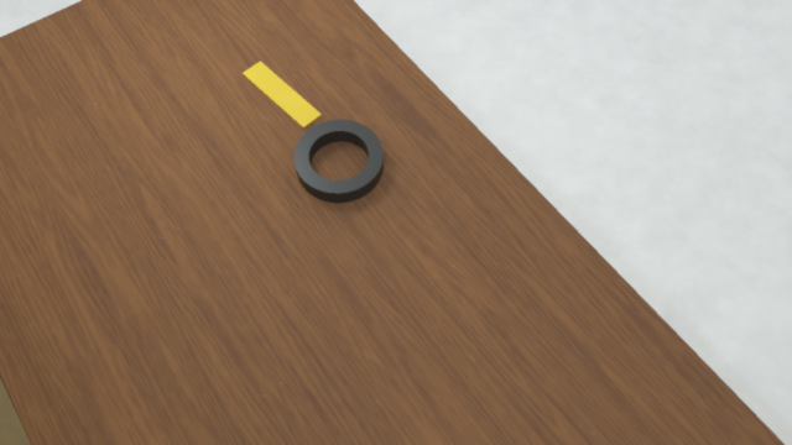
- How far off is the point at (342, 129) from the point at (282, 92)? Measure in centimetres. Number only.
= 12
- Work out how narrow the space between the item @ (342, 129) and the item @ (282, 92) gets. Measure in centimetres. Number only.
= 2
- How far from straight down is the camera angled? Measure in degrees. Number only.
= 29
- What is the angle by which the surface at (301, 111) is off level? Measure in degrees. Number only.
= 0
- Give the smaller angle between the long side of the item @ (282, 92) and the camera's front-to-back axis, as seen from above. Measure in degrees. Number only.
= 44
